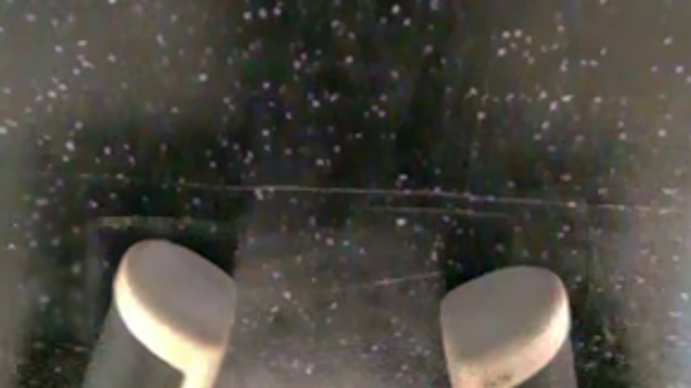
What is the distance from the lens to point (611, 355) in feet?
0.302

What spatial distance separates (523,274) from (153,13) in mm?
47

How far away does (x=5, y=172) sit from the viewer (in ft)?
0.268

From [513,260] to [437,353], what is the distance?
0.014 m

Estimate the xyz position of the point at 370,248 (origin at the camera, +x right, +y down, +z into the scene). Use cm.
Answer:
(0.3, 0.6, 8.6)

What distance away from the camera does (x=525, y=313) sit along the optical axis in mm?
77

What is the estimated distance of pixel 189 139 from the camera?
0.082 meters

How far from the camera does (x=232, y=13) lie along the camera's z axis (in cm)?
7.8

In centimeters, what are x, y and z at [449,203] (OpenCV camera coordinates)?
(1.1, 0.1, 8.5)

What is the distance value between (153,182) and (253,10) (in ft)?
0.070

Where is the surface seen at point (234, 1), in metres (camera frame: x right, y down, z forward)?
(-0.011, -0.019, 0.078)

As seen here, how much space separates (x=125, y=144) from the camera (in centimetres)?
8.1

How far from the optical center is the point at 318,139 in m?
0.082

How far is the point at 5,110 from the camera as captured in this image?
0.262ft

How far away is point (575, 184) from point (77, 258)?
0.182ft

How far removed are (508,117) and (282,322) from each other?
0.112 ft

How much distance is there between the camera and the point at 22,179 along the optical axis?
8.2 centimetres
